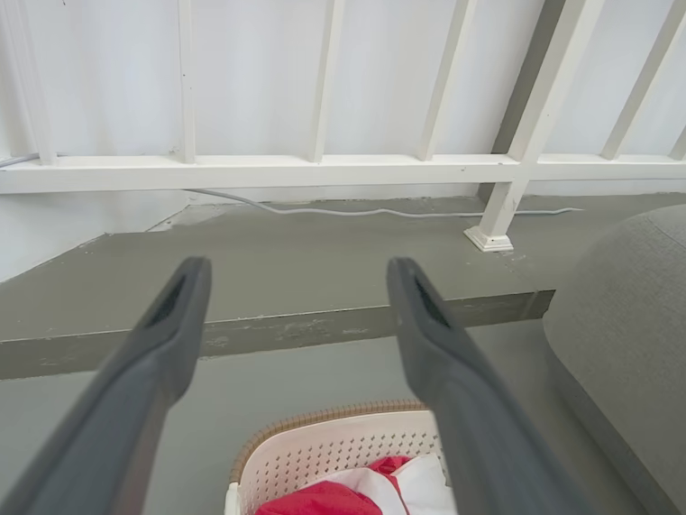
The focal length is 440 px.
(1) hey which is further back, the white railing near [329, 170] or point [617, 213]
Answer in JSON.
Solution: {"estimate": "point [617, 213]"}
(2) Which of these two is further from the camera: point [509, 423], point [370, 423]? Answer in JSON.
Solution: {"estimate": "point [370, 423]"}
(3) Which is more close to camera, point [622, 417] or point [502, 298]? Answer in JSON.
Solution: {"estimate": "point [622, 417]"}
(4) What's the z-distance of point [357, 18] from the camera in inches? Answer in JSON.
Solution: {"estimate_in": 32.2}
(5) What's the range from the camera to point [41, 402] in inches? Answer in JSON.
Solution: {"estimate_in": 21.5}
